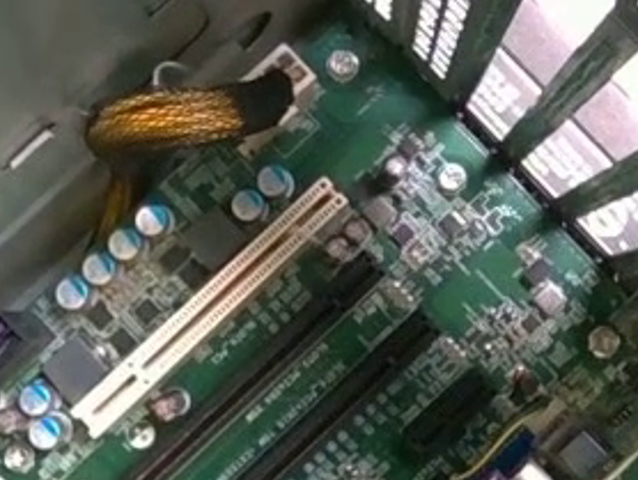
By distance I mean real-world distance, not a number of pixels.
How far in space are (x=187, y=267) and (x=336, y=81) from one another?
6.3cm

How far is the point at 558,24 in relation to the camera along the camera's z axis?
15.0 cm

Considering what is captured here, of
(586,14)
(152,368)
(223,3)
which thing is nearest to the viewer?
(586,14)

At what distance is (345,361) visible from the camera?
23.4 centimetres

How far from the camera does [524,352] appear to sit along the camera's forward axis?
0.764ft

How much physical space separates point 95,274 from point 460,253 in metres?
0.09

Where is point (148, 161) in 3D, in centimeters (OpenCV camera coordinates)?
(-4.3, -1.9, 22.8)

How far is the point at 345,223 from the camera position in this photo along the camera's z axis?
0.23 m

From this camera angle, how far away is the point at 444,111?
23.9 centimetres

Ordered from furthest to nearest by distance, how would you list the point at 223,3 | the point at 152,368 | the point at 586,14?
the point at 152,368 → the point at 223,3 → the point at 586,14

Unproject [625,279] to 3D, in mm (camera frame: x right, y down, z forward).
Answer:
(77, 10, 223)

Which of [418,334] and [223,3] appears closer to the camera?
[223,3]

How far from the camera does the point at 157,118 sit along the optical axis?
0.17m

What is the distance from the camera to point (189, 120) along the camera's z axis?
0.566 ft

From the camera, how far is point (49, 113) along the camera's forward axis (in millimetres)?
181

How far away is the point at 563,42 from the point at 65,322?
0.484ft

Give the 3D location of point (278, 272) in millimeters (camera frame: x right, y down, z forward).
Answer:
(-10, 8, 231)

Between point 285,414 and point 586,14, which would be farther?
point 285,414

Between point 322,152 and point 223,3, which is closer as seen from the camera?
point 223,3

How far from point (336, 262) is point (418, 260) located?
0.02 metres

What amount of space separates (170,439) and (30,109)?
0.09 meters

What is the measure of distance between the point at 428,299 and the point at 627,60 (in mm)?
107

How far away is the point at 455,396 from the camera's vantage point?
225 millimetres
